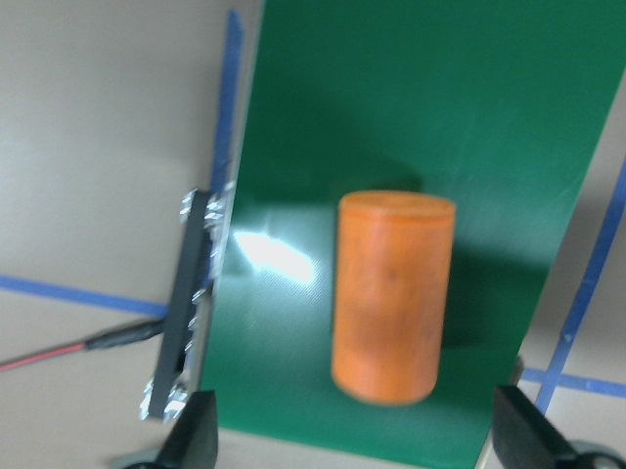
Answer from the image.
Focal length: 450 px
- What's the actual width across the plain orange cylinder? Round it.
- 5 centimetres
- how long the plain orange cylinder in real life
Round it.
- 9 centimetres
